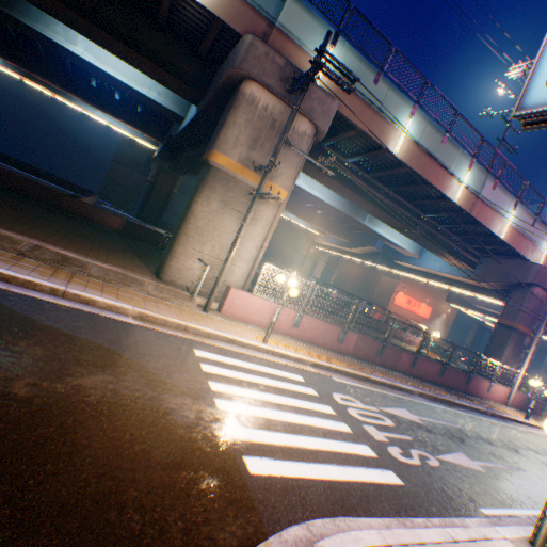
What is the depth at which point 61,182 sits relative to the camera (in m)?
37.0

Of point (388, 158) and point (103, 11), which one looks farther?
point (388, 158)

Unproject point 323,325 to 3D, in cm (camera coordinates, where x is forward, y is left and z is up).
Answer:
(1354, -204, -206)

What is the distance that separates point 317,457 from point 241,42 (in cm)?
1298

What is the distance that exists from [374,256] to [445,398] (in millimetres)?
24209

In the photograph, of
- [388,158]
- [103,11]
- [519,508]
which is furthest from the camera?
[388,158]

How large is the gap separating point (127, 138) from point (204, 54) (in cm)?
3844

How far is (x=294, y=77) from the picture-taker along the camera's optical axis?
485 inches

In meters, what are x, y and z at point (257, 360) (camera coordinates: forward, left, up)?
(9.40, 0.40, -2.36)

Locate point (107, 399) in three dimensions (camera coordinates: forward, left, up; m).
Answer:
(5.00, 2.29, -1.74)

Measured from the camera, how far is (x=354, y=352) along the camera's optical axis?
47.5ft

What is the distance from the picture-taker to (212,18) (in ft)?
40.8

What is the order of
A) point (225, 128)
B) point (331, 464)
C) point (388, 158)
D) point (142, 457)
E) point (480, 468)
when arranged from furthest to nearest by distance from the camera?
point (388, 158), point (225, 128), point (480, 468), point (331, 464), point (142, 457)

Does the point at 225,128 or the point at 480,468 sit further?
the point at 225,128

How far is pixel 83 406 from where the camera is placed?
4645mm

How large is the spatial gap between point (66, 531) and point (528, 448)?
15.8 meters

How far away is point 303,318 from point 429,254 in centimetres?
2053

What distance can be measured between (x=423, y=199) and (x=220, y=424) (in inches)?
728

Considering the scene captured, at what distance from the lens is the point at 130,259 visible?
13.8 m

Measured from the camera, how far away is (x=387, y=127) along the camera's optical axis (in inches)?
601

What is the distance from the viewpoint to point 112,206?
47.5 m

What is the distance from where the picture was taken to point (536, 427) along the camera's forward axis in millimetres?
18061
